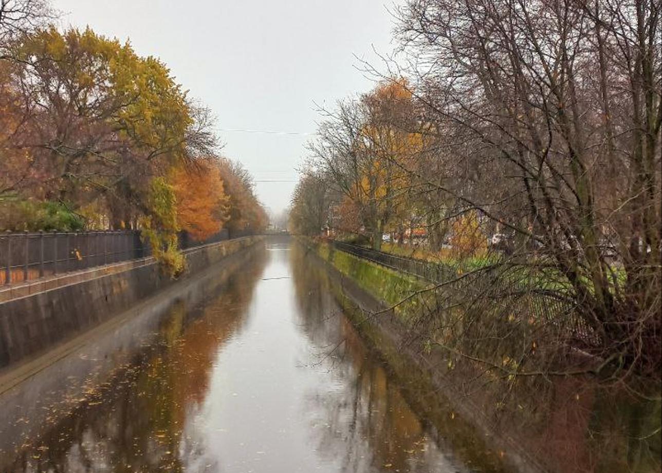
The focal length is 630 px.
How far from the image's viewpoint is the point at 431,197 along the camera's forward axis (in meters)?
8.62

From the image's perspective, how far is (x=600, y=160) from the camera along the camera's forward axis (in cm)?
780

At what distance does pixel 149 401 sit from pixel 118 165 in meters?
17.5

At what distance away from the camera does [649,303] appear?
6621 mm

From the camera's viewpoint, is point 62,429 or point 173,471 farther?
point 62,429

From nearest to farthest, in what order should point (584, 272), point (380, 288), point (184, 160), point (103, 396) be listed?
point (584, 272), point (103, 396), point (380, 288), point (184, 160)

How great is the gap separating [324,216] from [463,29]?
6199cm

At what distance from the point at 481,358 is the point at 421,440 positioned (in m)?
2.13

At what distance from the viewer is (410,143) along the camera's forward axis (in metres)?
13.5

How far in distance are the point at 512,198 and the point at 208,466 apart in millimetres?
5211

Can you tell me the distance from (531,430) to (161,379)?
8.43 metres

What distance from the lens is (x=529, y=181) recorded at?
7.89 m

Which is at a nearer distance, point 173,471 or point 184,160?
point 173,471

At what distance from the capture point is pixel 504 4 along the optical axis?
305 inches

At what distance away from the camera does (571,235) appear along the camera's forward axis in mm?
7543

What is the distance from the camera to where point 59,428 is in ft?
33.0

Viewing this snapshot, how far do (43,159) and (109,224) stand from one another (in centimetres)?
1222

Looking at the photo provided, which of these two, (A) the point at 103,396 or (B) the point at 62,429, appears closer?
(B) the point at 62,429

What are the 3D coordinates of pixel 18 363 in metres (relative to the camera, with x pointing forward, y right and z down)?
(13.50, -6.64, 2.69)

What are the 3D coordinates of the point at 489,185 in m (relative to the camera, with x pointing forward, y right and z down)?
(8.33, 2.07, -0.67)

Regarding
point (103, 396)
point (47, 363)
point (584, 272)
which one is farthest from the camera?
point (47, 363)

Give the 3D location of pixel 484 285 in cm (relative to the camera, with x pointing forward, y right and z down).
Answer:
(803, 194, 62)

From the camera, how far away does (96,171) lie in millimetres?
26156
